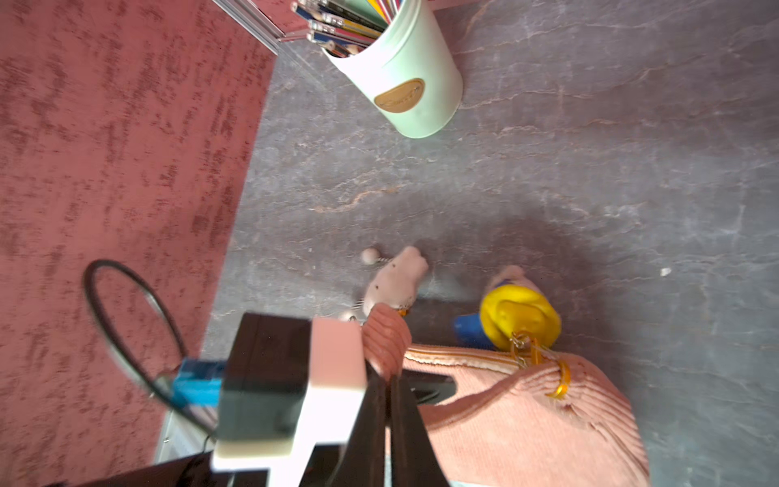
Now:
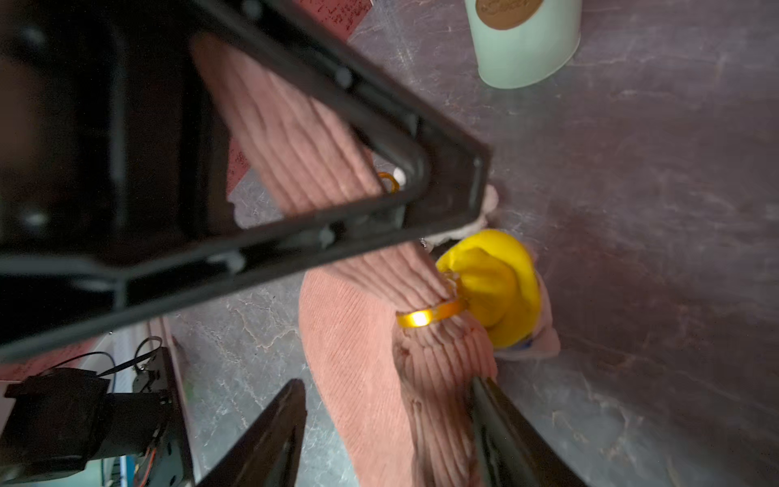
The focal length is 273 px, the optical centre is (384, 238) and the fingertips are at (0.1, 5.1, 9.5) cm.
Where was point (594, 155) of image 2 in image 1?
[497, 187]
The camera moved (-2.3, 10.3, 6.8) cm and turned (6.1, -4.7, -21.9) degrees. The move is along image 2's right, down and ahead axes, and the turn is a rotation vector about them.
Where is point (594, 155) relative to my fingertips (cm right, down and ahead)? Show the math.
Same point in image 1: (497, 187)
Lens distortion: small
With the camera's turn undone = (497, 187) rotated by (-6.1, 4.7, 21.9) degrees = (529, 266)
Parallax in y = 266 - 155 = 111 px
Pixels from centre = 266 - 238 = 28 px
Depth = (focal length * move down - pixels from centre * move ahead) / parallax = (273 * 10.3 - 28 * 6.8) / 111 = (2811.9 - 190.4) / 111 = 2621.5 / 111 = 23.6 cm
Right of the camera: about 18.2 cm
Down from the camera: about -6.7 cm
From the fingertips = (right, down, depth) - fingertips = (18.2, -6.7, 23.6) - (0.1, 5.1, 9.5) = (18.1, -11.8, 14.1) cm
Is that point where the fingertips would close? no
